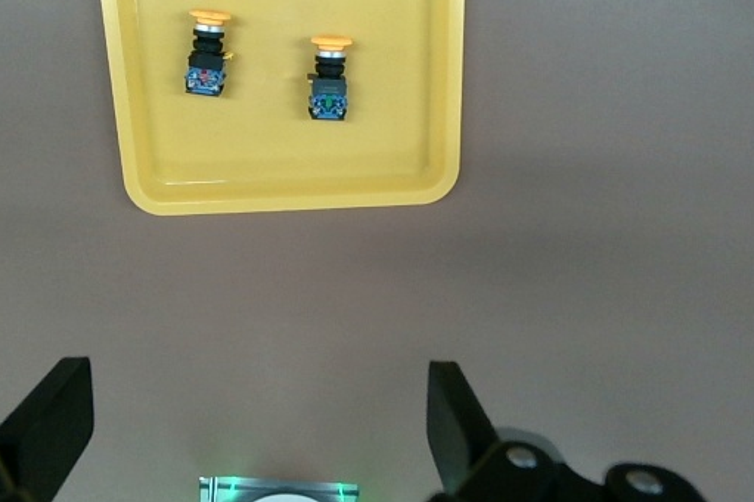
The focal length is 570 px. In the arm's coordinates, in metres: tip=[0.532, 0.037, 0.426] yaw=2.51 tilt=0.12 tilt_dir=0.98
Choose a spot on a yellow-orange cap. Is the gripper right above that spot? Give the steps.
Yellow-orange cap: pixel (204, 16)
Spot straight below the gripper: (287, 127)
Offset right in the picture ≈ -0.074 m
Offset up in the picture ≈ 0.109 m
Picture right, in the arm's axes = (cos(yaw), sin(yaw)) = (cos(2.51), sin(2.51)) = (-0.807, 0.590)
Picture up, in the arm's axes = (-sin(yaw), cos(yaw)) = (-0.590, -0.807)
Move = offset right × picture right + offset up × picture up = -0.074 × (-0.807, 0.590) + 0.109 × (-0.590, -0.807) = (-0.005, -0.132) m
Goal = tip + move = (0.532, 0.037) + (-0.005, -0.132) = (0.527, -0.095) m
Length of the move = √((-0.005)² + (-0.132)²) = 0.132 m
Lined up (within 0.02 m)? 0.132 ≥ 0.02, so no
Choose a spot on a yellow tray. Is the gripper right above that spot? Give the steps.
Yellow tray: pixel (239, 151)
Spot straight below the gripper: (287, 127)
Offset right in the picture ≈ -0.049 m
Offset up in the picture ≈ -0.024 m
Picture right, in the arm's axes = (cos(yaw), sin(yaw)) = (cos(2.51), sin(2.51)) = (-0.807, 0.590)
Picture up, in the arm's axes = (-sin(yaw), cos(yaw)) = (-0.590, -0.807)
Move = offset right × picture right + offset up × picture up = -0.049 × (-0.807, 0.590) + (-0.024) × (-0.590, -0.807) = (0.054, -0.010) m
Goal = tip + move = (0.532, 0.037) + (0.054, -0.010) = (0.586, 0.027) m
Length of the move = √(0.054² + (-0.010)²) = 0.055 m
Lined up (within 0.02 m)? 0.055 ≥ 0.02, so no
